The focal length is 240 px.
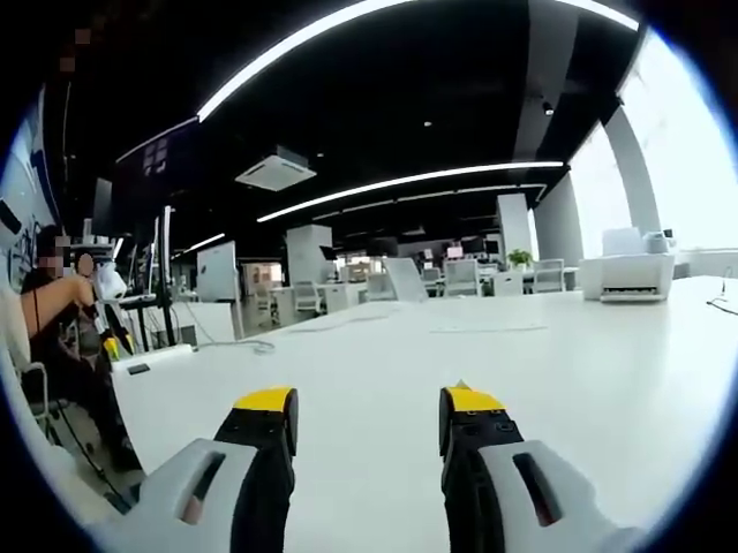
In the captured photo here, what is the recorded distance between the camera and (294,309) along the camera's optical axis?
4.13 m

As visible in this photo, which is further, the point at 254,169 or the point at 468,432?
the point at 254,169

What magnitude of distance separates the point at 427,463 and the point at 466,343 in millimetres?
325

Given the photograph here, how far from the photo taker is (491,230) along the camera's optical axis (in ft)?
16.37

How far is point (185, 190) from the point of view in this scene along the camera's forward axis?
68.7 cm

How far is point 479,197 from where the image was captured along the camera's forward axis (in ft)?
16.30

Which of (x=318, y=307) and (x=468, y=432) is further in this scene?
(x=318, y=307)

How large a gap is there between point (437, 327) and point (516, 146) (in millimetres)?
3821

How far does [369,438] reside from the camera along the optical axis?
0.606ft

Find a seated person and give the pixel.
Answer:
(58, 334)

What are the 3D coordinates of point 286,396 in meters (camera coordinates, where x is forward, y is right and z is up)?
(0.095, -0.036, -0.052)

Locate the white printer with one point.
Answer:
(629, 273)

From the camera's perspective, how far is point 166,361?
36.6 centimetres

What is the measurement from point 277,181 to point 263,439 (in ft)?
12.64

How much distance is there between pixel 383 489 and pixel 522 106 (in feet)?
10.98

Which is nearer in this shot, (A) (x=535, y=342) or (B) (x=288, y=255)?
(A) (x=535, y=342)

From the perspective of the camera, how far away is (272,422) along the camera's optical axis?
0.247ft

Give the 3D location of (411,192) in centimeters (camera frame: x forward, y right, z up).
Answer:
(475.9, 89.4, 180.8)

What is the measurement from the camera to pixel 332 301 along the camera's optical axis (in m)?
3.78
